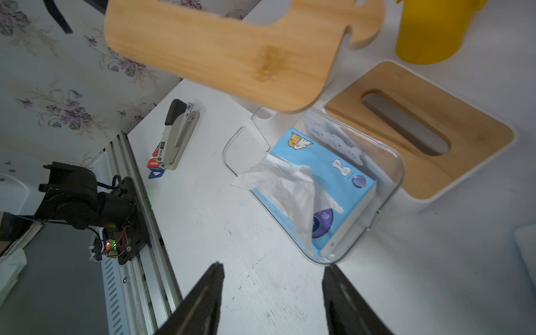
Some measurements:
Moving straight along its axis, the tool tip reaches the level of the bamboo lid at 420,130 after 6.2 in.
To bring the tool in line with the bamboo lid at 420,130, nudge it right.
